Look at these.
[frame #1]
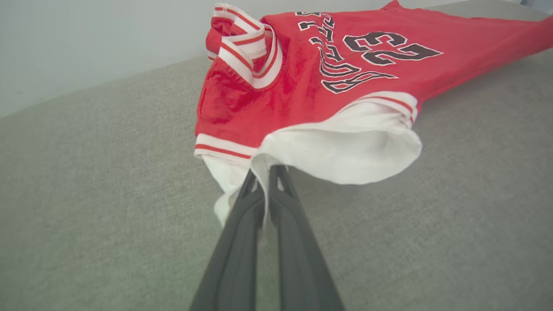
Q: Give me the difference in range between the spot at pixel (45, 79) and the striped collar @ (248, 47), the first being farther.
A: The spot at pixel (45, 79) sits 197 mm further back.
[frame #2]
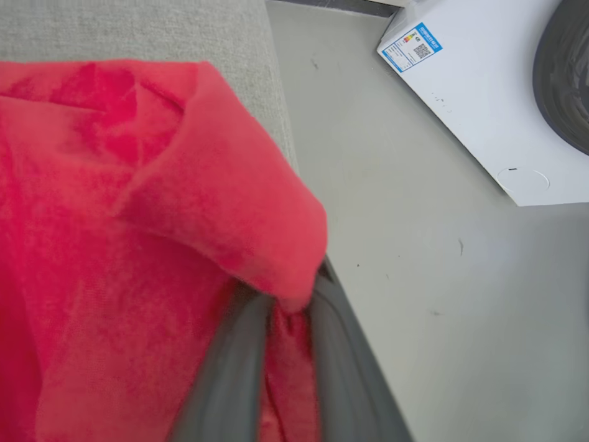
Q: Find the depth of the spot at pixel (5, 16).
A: About 115 mm.
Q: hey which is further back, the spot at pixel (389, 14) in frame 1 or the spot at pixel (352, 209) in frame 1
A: The spot at pixel (389, 14) in frame 1 is the more distant one.
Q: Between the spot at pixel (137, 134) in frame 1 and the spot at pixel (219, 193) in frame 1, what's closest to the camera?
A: The spot at pixel (219, 193) in frame 1 is in front.
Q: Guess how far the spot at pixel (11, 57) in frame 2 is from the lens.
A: About 114 mm from the camera.
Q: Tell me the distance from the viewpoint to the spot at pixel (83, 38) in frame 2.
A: 130 mm.
